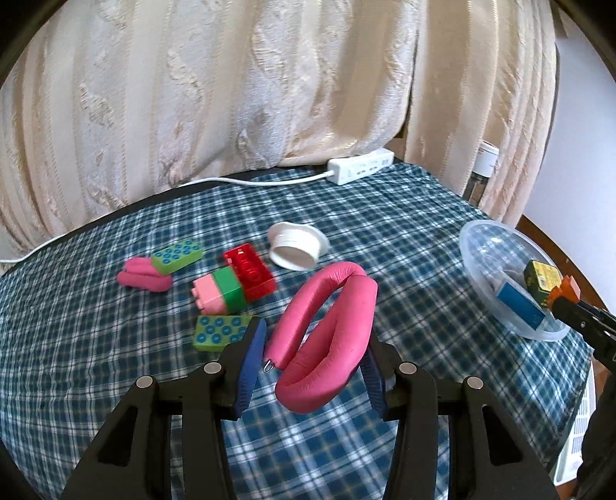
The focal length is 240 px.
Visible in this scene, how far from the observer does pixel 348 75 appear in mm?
370

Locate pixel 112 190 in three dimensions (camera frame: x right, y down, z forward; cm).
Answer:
(-39.0, -13.9, 33.5)

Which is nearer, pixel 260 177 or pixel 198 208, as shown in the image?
pixel 198 208

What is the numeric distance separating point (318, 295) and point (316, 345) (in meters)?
0.029

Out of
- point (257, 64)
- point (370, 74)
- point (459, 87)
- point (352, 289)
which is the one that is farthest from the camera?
point (459, 87)

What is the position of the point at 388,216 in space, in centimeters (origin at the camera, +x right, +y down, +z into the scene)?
(12.2, -6.7, 34.7)

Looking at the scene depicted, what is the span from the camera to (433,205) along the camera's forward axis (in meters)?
0.387

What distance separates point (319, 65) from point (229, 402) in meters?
0.509

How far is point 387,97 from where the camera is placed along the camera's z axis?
32.5 centimetres

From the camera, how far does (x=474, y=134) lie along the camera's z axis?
0.428 m

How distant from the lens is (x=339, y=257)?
0.911ft

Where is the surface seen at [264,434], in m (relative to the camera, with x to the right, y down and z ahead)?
(-0.033, 0.128, 0.138)

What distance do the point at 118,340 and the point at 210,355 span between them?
0.372 feet

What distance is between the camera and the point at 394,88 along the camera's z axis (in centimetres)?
31.1

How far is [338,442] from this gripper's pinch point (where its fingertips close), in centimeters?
10.1

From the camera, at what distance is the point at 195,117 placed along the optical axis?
32.6 cm

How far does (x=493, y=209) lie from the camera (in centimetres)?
99.3

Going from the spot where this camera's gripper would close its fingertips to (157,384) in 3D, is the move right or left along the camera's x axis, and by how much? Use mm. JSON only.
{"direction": "left", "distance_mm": 53}

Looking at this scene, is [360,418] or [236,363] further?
[360,418]

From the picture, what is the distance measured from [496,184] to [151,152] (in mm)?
1323

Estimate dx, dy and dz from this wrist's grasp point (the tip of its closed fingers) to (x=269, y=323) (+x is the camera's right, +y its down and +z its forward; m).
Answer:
(-0.036, 0.024, 0.081)

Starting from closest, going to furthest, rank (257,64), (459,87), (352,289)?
(352,289), (257,64), (459,87)

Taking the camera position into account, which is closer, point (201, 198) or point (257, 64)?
point (257, 64)

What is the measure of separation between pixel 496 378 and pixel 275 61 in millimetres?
480

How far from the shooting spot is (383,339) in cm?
20.0

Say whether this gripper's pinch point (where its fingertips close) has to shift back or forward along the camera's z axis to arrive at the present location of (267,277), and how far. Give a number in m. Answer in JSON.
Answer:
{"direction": "forward", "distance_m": 0.095}

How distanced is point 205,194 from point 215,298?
27.4 centimetres
